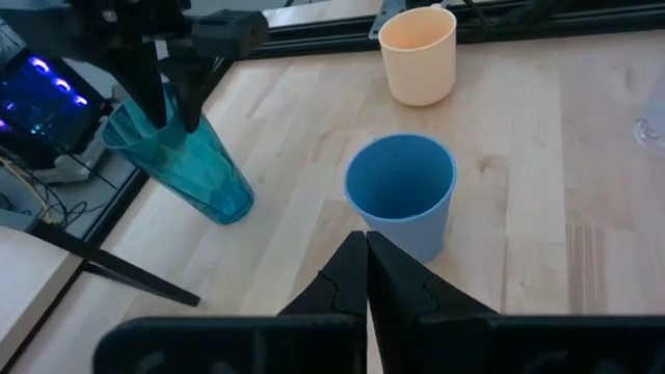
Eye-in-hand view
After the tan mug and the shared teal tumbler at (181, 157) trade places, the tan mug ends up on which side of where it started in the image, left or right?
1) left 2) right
1) left
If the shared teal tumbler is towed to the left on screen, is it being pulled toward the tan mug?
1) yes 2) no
2) no
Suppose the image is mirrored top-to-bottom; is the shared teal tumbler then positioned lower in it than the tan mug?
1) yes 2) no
2) no
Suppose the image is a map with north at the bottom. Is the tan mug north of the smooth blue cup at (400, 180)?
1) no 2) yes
1) no
